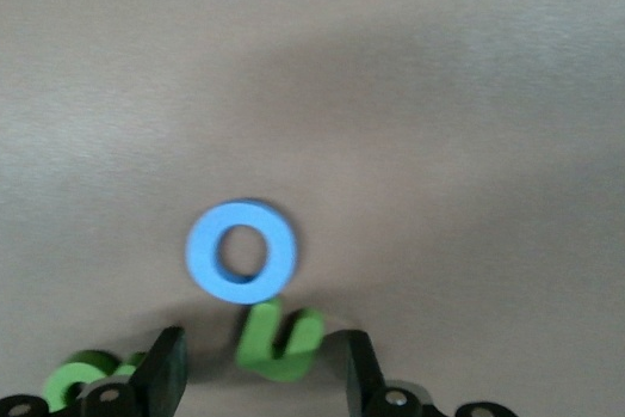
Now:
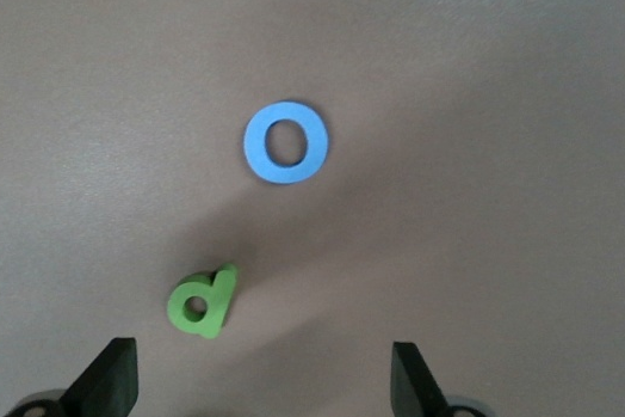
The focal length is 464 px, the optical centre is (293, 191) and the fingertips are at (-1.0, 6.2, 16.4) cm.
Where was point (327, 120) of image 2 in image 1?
[300, 232]
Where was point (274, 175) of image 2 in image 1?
[223, 290]
